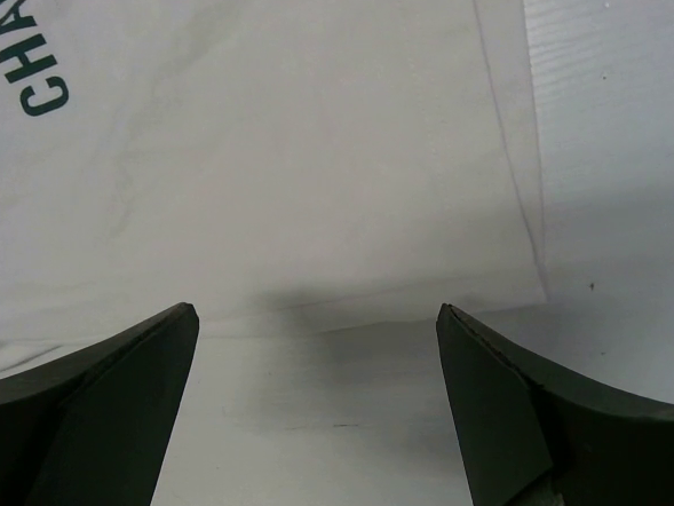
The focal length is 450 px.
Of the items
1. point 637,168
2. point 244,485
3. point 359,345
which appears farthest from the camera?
point 244,485

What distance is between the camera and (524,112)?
161 mm

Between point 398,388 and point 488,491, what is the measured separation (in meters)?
0.094

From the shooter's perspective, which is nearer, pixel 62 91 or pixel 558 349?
pixel 558 349

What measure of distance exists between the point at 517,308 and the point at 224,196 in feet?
0.430

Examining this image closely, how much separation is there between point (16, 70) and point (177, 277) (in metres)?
0.124

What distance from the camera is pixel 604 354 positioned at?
0.558 ft

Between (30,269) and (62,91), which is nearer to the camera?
(62,91)

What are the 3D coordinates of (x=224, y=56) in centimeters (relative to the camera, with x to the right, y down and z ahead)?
(-4.6, -8.0, 18.5)

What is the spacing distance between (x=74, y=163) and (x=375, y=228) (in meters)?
0.149

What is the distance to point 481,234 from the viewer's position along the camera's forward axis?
17.3cm

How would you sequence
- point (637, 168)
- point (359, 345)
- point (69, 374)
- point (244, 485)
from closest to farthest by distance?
point (69, 374), point (637, 168), point (359, 345), point (244, 485)

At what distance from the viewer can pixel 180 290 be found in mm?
214

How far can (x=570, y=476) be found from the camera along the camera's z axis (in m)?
0.067

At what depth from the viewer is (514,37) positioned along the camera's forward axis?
0.157m

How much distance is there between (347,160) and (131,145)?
0.102m

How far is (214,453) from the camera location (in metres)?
0.231

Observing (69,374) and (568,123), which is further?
(568,123)

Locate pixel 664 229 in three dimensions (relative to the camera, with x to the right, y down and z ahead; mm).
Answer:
(115, -8, 157)

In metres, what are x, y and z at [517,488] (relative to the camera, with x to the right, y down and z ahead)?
(0.036, 0.046, 0.086)

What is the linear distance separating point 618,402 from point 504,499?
0.036m

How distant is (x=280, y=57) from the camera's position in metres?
0.179

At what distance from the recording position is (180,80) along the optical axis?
192 mm
